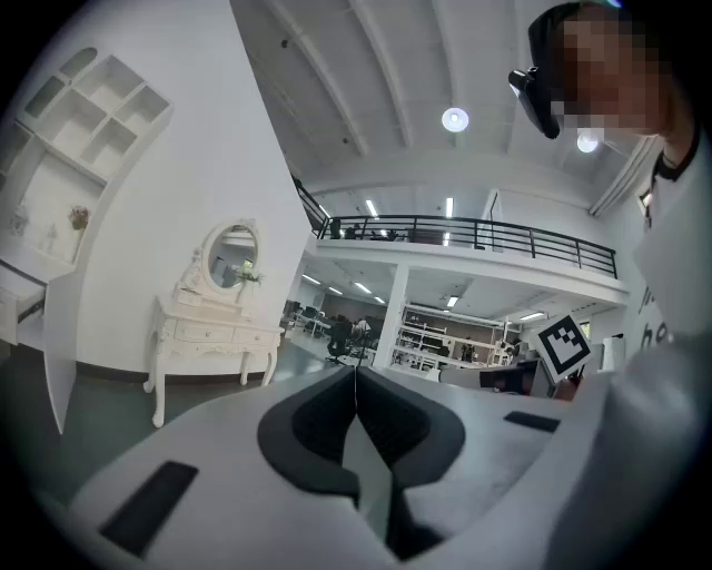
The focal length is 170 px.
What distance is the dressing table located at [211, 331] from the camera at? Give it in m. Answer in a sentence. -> The depth at the dressing table located at [211, 331] is 0.87 meters.
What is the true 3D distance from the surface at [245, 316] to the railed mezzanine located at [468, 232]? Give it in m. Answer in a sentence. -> The distance from the surface at [245, 316] to the railed mezzanine located at [468, 232] is 3.98 meters.
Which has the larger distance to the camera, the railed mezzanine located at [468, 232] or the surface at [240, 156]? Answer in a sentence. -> Of the two, the railed mezzanine located at [468, 232] and the surface at [240, 156], the farther is the railed mezzanine located at [468, 232].
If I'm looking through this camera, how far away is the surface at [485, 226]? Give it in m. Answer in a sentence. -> The surface at [485, 226] appears at a camera distance of 2.83 meters.
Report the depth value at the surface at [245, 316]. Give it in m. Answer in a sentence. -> Measured from the camera, the surface at [245, 316] is 1.36 meters away.
